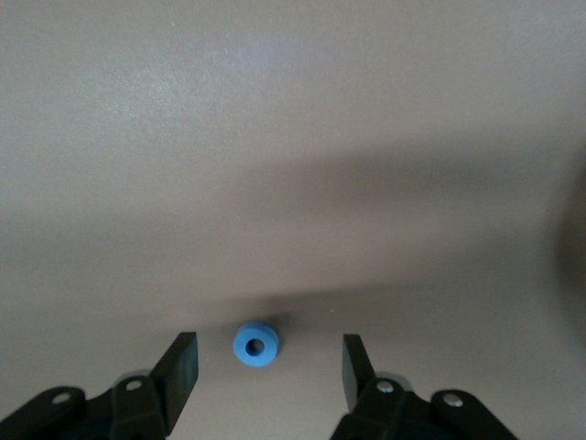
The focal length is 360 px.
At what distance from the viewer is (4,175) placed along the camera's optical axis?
0.19 m

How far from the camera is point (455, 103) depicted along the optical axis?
0.558ft

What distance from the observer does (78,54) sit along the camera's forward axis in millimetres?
175

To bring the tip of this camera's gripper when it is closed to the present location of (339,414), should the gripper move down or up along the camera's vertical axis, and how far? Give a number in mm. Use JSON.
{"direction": "down", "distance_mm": 58}

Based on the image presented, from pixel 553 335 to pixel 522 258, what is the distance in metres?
0.05

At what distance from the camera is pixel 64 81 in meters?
0.18

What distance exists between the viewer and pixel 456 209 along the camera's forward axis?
18.2 cm

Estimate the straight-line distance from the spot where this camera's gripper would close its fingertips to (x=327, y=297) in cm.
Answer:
4.7

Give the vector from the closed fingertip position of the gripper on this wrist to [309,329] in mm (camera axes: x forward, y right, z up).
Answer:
(39, 19, -2)

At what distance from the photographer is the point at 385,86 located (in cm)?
17.0

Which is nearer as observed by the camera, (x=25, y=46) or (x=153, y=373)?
(x=153, y=373)

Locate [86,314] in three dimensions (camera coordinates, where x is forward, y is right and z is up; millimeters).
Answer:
(209, -124, -56)

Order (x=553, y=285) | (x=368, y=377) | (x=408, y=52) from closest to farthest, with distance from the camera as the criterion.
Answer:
1. (x=368, y=377)
2. (x=408, y=52)
3. (x=553, y=285)

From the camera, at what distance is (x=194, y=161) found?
0.18 m

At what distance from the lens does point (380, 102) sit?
17.2 cm

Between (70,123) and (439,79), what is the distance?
18.8 centimetres

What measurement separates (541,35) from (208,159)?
0.17 m

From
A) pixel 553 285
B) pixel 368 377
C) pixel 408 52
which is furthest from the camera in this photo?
pixel 553 285

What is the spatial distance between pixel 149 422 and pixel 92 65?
168 millimetres

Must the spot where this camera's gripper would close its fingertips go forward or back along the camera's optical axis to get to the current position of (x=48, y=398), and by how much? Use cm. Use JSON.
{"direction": "back", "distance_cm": 6.1}

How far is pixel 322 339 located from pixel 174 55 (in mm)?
170

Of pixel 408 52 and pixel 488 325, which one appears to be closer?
pixel 408 52

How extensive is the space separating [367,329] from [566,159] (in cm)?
13.3

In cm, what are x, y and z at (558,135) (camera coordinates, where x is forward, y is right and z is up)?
(17.1, 12.8, 4.2)

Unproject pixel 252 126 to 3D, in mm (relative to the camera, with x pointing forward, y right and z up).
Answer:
(178, -22, 48)

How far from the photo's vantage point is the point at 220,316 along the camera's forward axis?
0.20 metres
